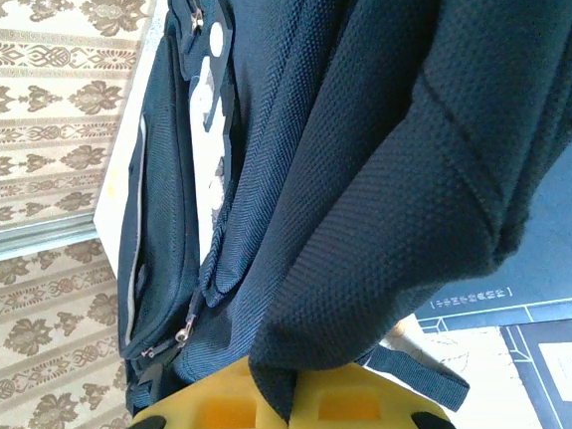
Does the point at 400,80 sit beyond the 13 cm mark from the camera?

no

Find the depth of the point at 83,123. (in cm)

57.4 cm

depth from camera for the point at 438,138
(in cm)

6.3 cm

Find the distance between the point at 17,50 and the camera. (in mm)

426 mm

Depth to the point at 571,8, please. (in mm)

61 mm

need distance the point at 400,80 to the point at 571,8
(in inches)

1.1 in

